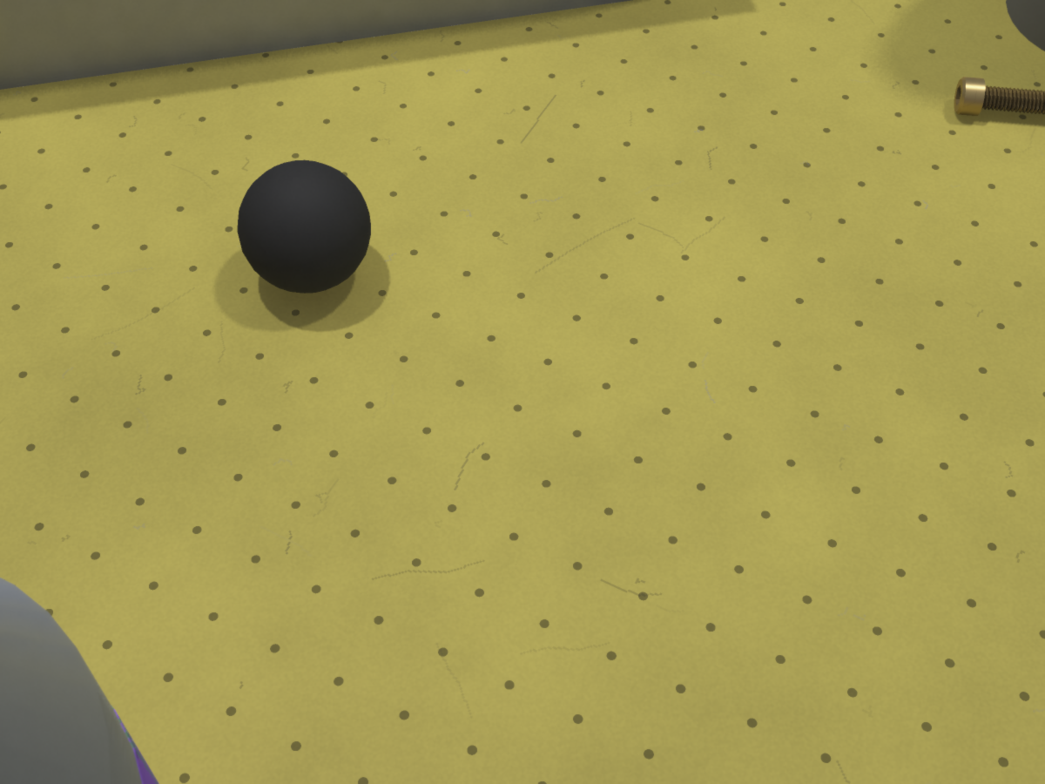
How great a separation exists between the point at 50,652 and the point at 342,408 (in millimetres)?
157

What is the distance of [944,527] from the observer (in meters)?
0.26

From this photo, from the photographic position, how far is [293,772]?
0.23 metres

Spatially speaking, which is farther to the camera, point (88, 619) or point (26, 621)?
point (88, 619)

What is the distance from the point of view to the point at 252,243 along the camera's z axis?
28.3 centimetres

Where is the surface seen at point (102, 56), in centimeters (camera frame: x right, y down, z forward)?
(-10.8, -8.6, 34.0)

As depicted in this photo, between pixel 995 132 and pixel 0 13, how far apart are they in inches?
9.75

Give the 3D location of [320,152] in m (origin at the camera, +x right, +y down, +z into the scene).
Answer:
(-0.050, -0.059, 0.328)

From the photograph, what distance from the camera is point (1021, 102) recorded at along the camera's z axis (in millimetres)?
331

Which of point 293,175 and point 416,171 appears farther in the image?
point 416,171

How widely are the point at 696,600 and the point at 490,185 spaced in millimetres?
119

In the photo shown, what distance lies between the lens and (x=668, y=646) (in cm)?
24.9

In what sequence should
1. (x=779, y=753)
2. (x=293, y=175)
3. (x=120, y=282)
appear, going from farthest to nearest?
(x=120, y=282)
(x=293, y=175)
(x=779, y=753)

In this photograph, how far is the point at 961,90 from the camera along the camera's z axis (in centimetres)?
33.1

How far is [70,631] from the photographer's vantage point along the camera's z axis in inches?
9.84

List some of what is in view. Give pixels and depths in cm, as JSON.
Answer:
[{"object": "bolt", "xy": [995, 98], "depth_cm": 33.1}]

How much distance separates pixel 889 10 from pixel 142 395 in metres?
0.22

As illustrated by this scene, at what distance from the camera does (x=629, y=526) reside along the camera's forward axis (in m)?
0.26
